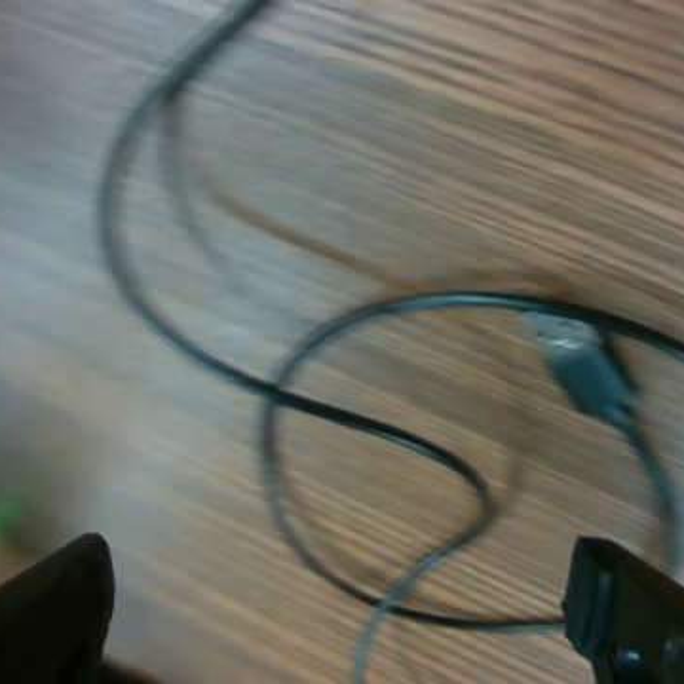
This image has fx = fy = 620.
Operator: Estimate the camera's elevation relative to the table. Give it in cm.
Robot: 13.3 cm
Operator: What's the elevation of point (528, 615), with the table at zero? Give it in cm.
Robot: 0.0 cm
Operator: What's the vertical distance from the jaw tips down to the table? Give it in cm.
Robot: 7.6 cm
